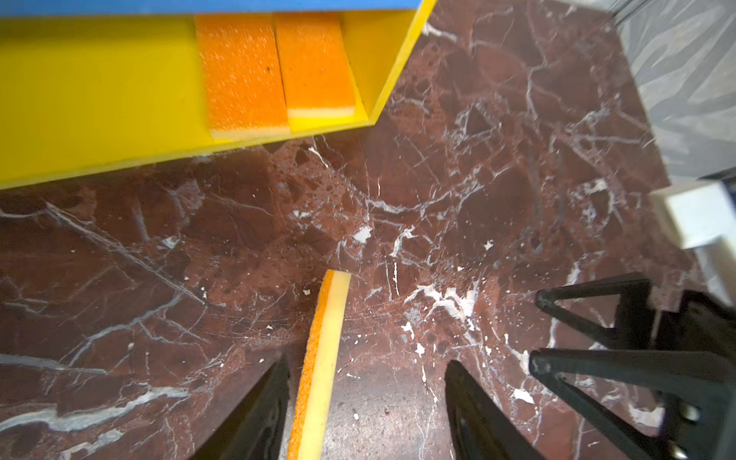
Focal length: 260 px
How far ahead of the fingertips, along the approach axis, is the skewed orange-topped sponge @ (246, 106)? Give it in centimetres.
19.6 centimetres.
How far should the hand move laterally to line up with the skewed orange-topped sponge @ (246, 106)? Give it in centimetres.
10.6 centimetres to the left.
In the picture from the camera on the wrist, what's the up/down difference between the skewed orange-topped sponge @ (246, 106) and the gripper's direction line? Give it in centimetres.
7.6 centimetres up.
